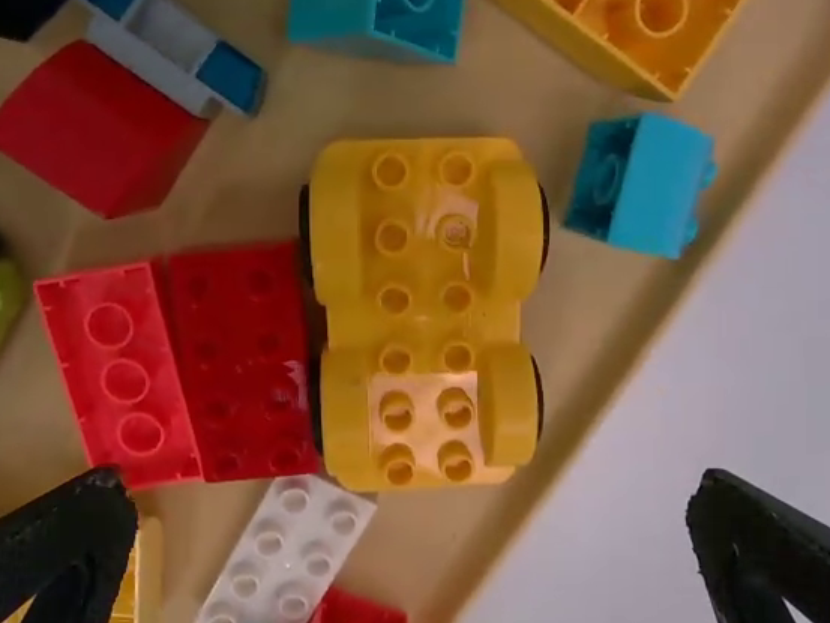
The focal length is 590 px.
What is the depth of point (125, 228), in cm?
16.6
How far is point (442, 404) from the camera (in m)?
0.16
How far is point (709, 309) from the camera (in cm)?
18.3
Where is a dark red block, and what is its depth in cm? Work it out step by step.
Pixel: (240, 359)
Endpoints: (229, 247), (256, 477)
Size in the image = sqrt((256 - 229)^2 + (477 - 247)^2) = 232 px
True size ≈ 6.4 cm
Distance from the camera = focal length * true size / size in the image = 590 * 6.4 / 232 = 16.3 cm
